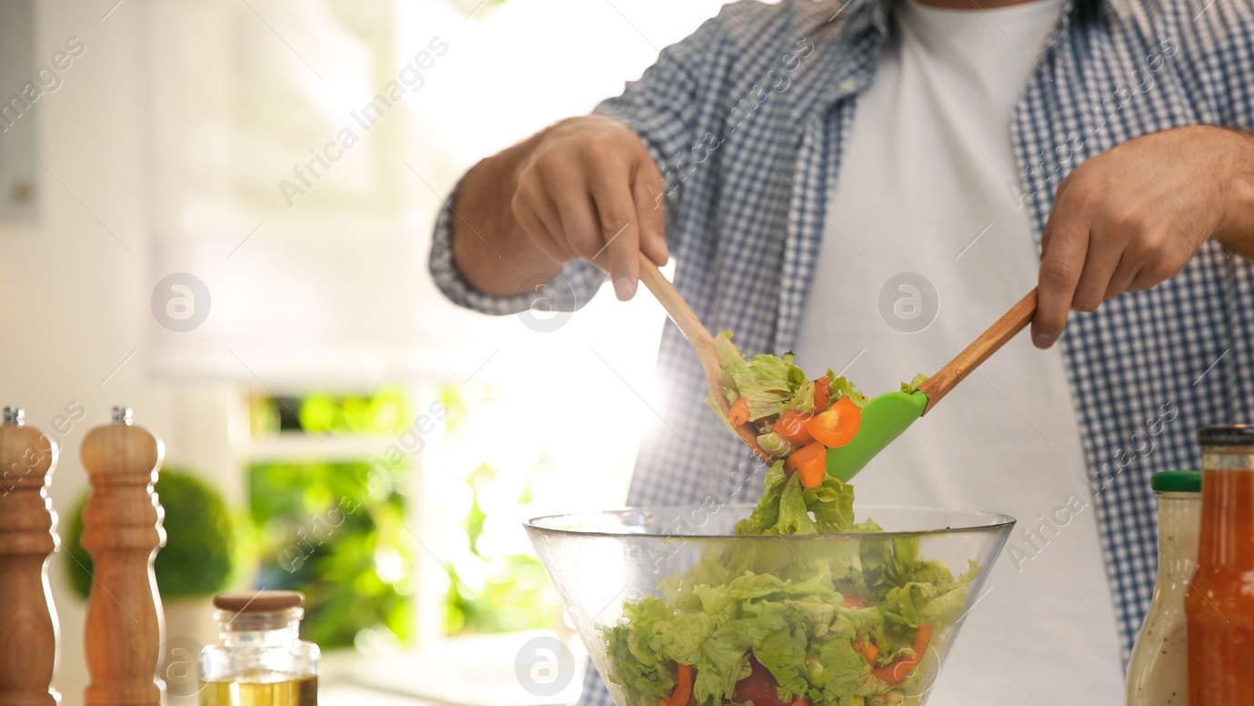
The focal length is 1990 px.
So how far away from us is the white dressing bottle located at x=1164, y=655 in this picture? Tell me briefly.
Its depth is about 989mm.
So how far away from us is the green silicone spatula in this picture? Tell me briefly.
Its depth is about 1135mm.
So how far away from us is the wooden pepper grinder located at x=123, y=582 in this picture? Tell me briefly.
Its depth is about 1246mm.
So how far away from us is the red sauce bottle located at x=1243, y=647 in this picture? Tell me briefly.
Its depth is about 939mm.
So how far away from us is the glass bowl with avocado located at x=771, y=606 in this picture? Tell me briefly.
Its depth is about 1011mm.
